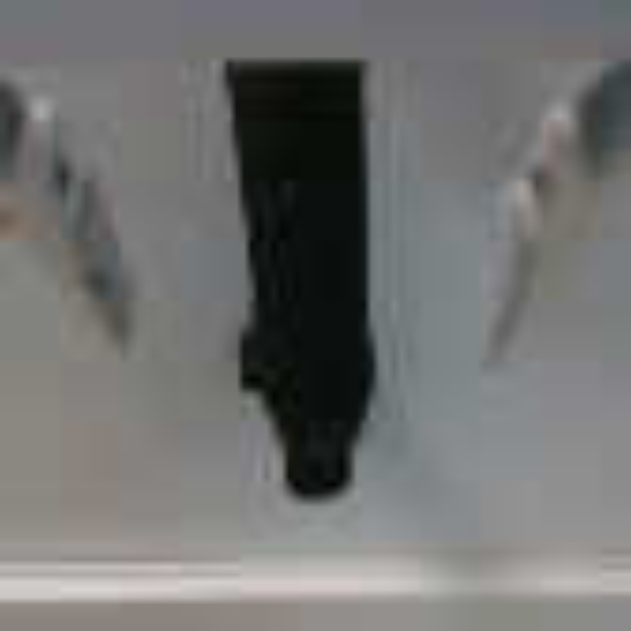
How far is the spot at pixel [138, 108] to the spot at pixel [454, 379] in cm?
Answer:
approx. 16.5 centimeters
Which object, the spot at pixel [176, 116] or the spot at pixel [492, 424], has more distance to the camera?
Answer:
the spot at pixel [492, 424]
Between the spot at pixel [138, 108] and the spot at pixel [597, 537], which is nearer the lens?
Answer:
the spot at pixel [138, 108]
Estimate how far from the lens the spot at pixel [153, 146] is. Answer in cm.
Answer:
approx. 28.0 centimeters
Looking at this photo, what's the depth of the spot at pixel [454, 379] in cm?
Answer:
approx. 33.2 centimeters
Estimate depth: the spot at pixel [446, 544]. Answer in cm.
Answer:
approx. 37.6 centimeters
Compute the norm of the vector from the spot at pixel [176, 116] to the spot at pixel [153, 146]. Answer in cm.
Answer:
approx. 1.4 centimeters
